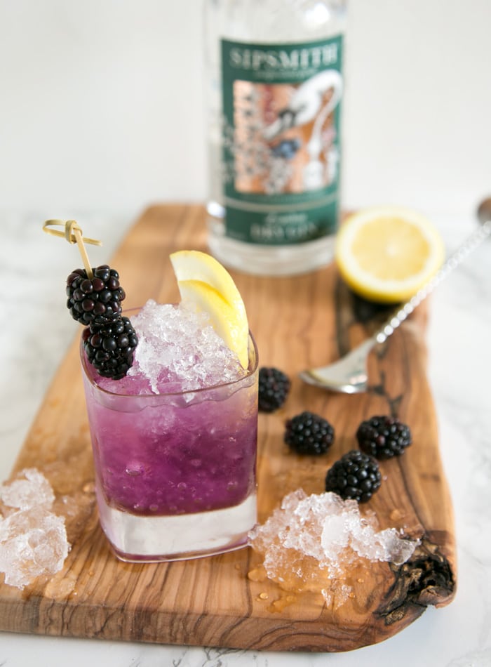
the blackberry at (111,347) distance to camera (centimeters): 57.1
the point at (31,470) depth estimate (centimeters): 67.0
distance camera to the wooden cocktail pick (centimeters): 57.6
the lemon slice at (214,298) z-depth (centimeters): 60.6
